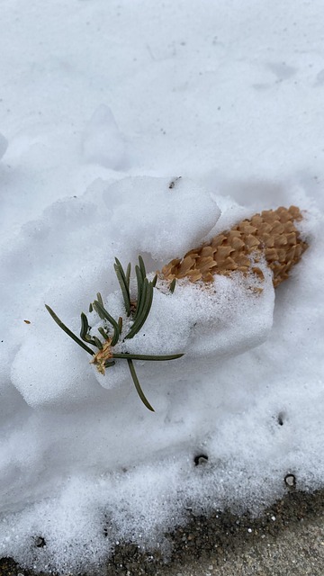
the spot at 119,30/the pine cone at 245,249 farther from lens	the spot at 119,30
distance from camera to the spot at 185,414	13.6 inches
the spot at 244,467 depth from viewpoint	13.5 inches
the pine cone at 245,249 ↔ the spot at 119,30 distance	5.7 inches
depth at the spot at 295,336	14.0 inches
